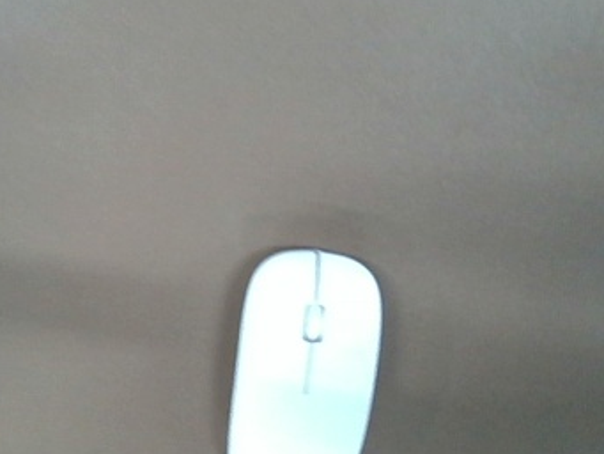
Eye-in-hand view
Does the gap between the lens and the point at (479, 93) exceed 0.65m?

No

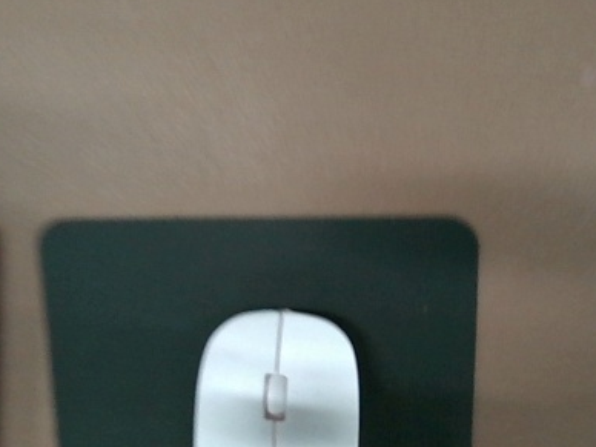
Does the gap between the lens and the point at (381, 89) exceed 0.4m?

No

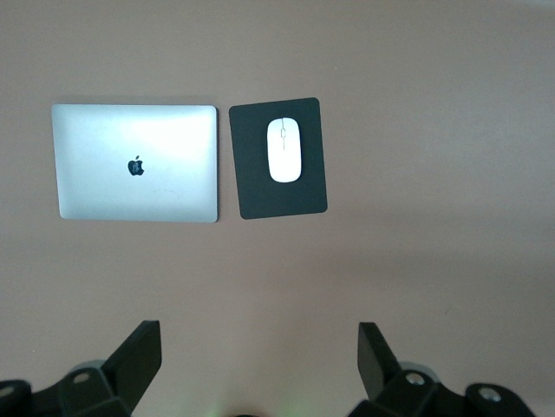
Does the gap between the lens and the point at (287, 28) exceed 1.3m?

No

